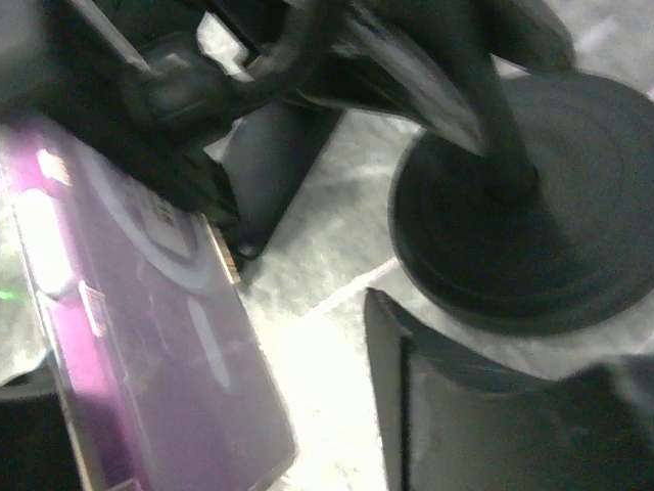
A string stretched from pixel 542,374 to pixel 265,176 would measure 0.177 metres.
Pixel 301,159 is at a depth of 0.259 metres.
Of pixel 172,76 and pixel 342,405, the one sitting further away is pixel 342,405.
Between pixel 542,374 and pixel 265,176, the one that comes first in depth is pixel 542,374.
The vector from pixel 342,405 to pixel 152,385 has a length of 0.139 metres.
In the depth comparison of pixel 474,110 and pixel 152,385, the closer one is pixel 152,385.
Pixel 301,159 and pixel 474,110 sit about 0.161 metres from each other.
